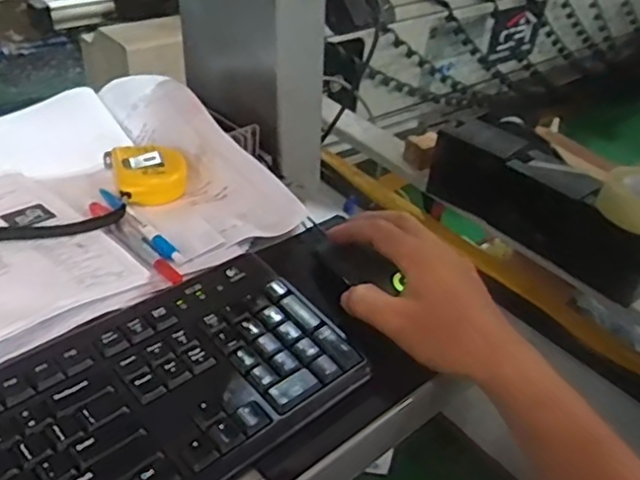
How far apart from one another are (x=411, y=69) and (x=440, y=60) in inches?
6.14

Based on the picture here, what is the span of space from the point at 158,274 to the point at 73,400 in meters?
0.12

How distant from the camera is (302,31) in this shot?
2.042ft

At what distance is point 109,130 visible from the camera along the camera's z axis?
660 millimetres

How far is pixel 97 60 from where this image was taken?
1652 mm

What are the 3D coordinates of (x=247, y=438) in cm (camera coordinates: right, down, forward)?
(-4.4, 11.9, 38.7)

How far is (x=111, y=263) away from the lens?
48.4 centimetres

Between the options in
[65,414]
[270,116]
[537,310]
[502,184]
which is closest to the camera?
[65,414]

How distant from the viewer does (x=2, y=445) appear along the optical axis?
361mm

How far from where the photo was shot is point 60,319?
1.418 ft

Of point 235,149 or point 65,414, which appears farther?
point 235,149

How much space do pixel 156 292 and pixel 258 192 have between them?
15.1cm

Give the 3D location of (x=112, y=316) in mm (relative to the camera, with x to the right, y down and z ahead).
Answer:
(-144, 53, 445)

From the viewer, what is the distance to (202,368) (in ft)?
1.38

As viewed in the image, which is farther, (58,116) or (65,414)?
(58,116)

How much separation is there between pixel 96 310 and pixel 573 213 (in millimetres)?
788

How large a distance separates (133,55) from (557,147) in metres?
0.98

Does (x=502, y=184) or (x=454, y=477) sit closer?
(x=502, y=184)

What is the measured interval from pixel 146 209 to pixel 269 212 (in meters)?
0.11

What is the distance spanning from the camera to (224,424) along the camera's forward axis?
1.280ft

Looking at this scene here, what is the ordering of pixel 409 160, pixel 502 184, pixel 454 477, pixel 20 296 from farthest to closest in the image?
pixel 454 477 → pixel 409 160 → pixel 502 184 → pixel 20 296

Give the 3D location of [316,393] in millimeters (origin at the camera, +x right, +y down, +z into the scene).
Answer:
(-2, 100, 418)

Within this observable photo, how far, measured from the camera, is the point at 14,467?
353mm
